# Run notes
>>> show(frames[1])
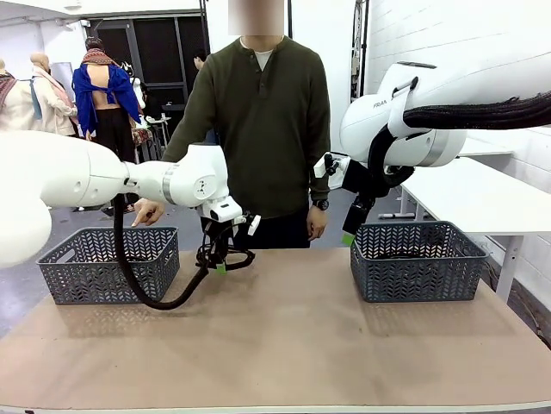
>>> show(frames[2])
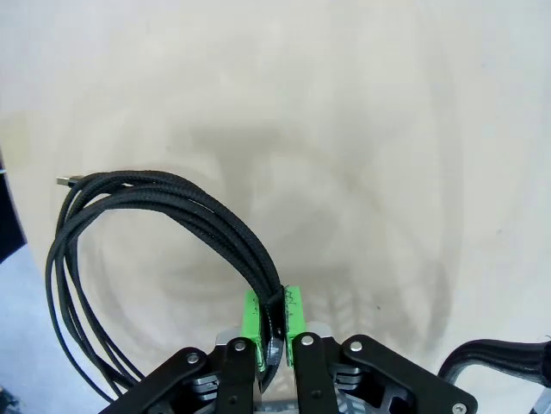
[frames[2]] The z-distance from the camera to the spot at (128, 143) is 18 cm.
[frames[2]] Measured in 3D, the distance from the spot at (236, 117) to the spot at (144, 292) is 15 cm.
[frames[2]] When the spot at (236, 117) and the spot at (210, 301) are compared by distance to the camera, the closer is the spot at (236, 117).
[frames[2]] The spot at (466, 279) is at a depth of 22 cm.
